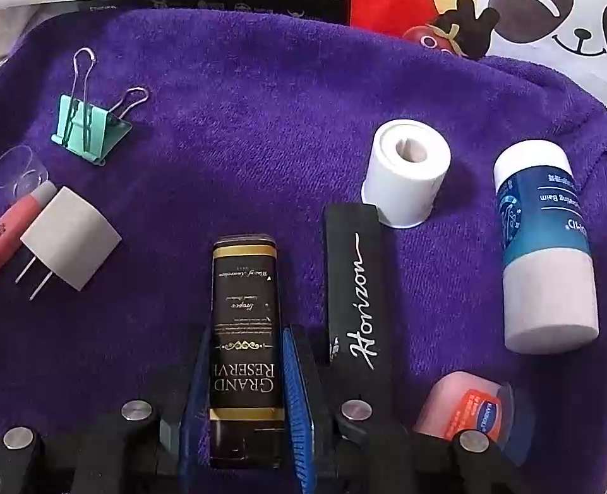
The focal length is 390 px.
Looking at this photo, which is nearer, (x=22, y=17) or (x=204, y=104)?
(x=204, y=104)

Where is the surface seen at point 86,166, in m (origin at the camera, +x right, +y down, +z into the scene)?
(-0.103, -0.039, 0.164)

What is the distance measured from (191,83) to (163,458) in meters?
0.179

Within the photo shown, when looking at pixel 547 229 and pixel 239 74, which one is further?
pixel 239 74

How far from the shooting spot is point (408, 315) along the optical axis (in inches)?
5.24

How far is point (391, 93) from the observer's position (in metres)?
0.168

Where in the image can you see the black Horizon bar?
[355,282]

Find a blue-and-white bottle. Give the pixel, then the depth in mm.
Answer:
(542, 250), 110 mm

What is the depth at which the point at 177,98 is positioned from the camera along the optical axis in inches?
7.17

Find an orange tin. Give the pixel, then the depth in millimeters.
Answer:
[469, 412], 99 millimeters

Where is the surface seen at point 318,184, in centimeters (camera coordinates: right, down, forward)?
(0.6, -2.5, 15.8)

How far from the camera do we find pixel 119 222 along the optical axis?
0.149m

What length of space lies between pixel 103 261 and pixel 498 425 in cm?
15.3

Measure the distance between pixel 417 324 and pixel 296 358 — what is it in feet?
0.168

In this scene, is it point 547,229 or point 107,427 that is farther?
point 547,229

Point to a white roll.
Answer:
[406, 171]

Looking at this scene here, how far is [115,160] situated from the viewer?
165 mm

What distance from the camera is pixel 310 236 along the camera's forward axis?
0.147m

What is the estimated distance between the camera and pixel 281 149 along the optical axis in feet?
0.546

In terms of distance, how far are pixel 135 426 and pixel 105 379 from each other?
64 mm

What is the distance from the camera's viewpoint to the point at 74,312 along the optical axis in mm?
131
